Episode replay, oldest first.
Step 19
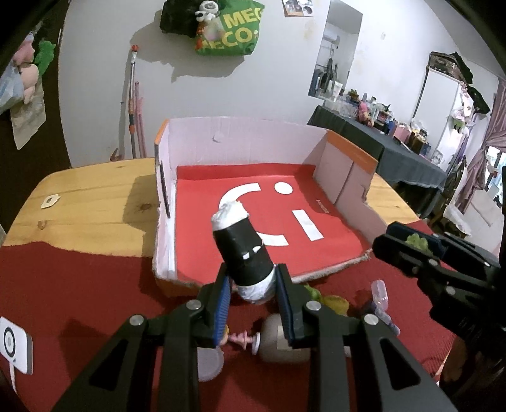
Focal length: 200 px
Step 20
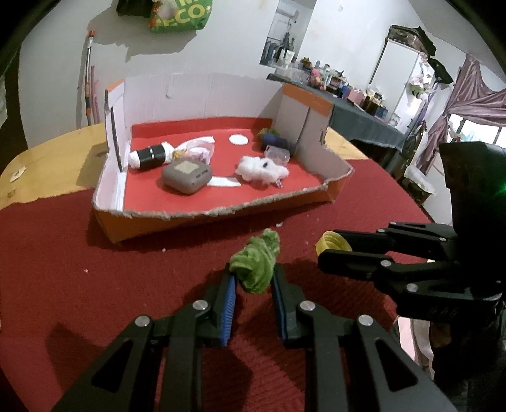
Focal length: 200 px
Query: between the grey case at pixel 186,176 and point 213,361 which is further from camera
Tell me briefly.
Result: The grey case at pixel 186,176 is further away.
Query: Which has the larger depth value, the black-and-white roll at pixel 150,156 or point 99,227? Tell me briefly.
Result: Looks like the black-and-white roll at pixel 150,156.
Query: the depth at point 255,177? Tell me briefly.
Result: Point 255,177 sits about 22.9 cm away.
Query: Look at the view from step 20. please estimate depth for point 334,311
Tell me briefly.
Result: About 15.1 cm.
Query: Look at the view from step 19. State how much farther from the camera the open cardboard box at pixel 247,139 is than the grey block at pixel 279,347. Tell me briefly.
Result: About 15.8 cm further away.
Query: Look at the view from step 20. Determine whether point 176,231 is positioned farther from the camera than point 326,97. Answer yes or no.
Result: No
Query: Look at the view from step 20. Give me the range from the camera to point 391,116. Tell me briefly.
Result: About 123.6 cm from the camera.
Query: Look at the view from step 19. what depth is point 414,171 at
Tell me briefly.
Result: It's about 86.5 cm away.
